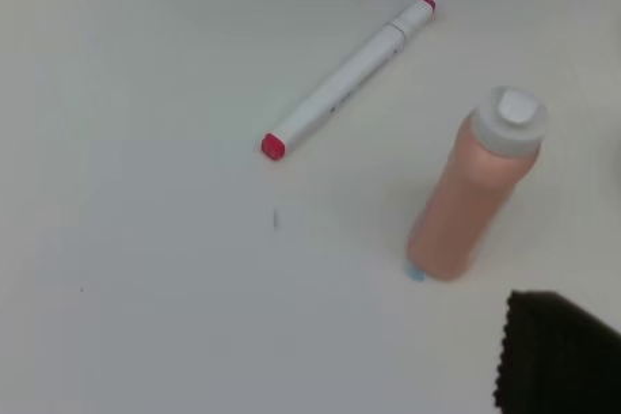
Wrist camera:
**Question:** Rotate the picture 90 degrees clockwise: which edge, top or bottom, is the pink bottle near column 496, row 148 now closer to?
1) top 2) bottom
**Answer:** 2)

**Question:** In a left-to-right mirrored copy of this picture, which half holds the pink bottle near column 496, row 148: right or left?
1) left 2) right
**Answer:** 1)

